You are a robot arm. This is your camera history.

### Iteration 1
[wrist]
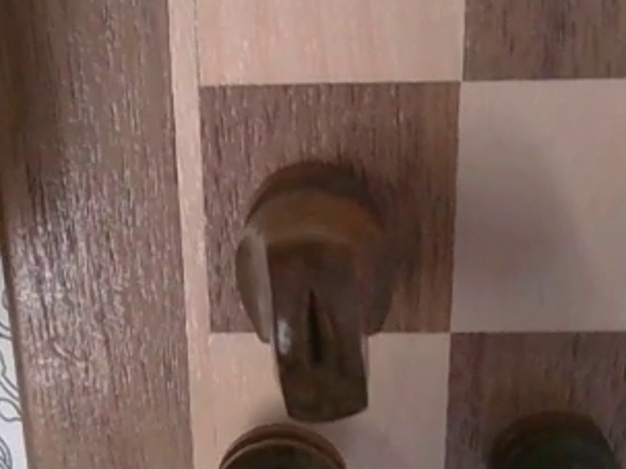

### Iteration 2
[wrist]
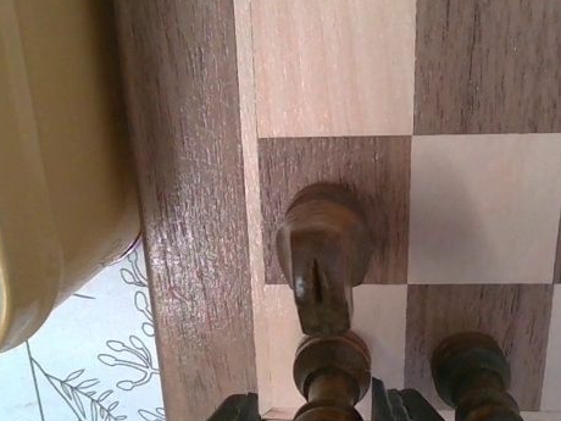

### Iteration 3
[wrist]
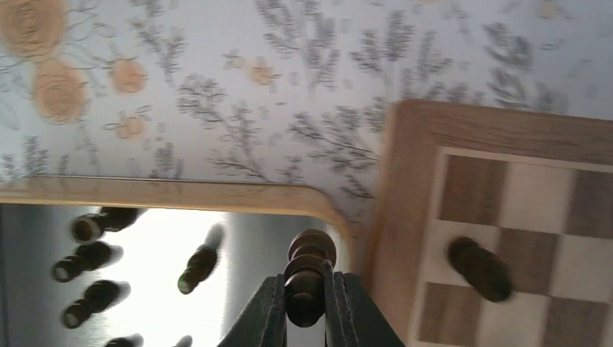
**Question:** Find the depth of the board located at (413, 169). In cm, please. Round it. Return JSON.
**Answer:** {"result_cm": 16}

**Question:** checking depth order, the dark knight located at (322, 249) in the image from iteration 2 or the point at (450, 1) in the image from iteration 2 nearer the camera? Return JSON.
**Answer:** {"result": "dark knight located at (322, 249) in the image from iteration 2"}

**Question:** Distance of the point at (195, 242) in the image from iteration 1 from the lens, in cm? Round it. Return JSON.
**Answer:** {"result_cm": 11}

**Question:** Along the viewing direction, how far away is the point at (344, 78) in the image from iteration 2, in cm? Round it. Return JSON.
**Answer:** {"result_cm": 10}

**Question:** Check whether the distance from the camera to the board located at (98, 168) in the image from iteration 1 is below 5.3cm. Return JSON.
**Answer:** {"result": false}

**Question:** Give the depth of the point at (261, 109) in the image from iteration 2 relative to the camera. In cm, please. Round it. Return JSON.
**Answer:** {"result_cm": 10}

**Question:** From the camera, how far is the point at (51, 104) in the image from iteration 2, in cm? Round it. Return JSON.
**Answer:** {"result_cm": 9}

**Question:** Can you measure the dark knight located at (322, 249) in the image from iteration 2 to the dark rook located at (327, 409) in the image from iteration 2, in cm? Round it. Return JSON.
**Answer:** {"result_cm": 3}

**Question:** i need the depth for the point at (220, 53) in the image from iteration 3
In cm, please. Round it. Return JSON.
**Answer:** {"result_cm": 18}

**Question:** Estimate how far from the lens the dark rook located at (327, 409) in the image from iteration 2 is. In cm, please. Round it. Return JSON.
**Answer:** {"result_cm": 9}

